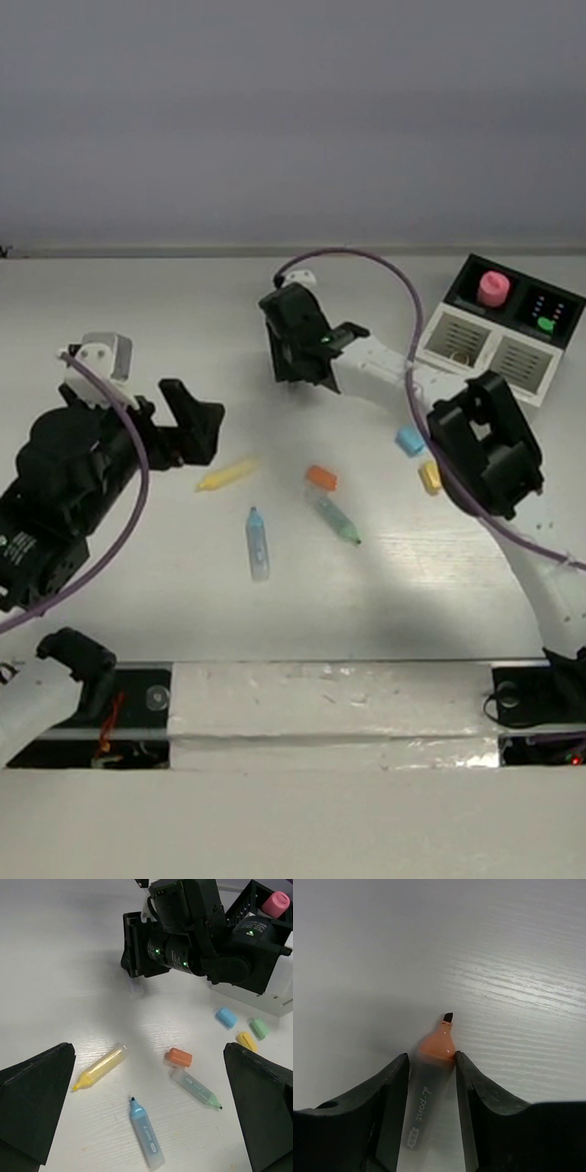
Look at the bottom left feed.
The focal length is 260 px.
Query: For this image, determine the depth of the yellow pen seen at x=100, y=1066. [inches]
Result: 15 inches
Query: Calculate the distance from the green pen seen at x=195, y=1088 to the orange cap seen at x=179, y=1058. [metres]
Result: 0.06 metres
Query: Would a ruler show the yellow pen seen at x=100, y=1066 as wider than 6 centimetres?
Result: No
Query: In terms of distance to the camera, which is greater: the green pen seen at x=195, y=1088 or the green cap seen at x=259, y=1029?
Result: The green cap
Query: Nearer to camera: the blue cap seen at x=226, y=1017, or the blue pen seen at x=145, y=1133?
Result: The blue pen
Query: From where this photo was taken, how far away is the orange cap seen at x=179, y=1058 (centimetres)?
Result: 43 centimetres
